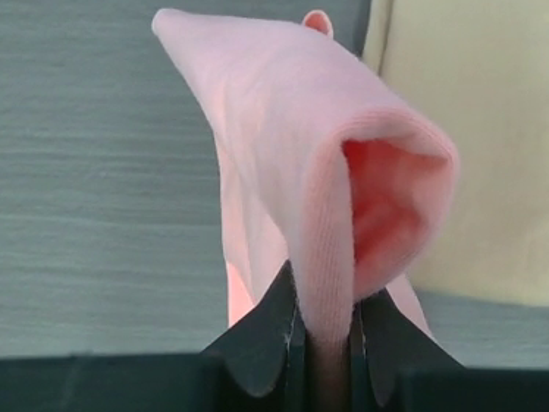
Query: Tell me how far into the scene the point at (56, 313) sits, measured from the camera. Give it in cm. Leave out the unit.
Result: 39.7
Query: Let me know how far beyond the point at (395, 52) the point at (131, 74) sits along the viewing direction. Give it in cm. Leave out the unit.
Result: 5.5
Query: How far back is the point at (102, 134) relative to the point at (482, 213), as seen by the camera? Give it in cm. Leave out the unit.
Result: 5.2
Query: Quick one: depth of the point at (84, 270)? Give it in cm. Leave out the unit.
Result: 39.6
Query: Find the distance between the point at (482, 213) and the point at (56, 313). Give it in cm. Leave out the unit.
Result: 28.4
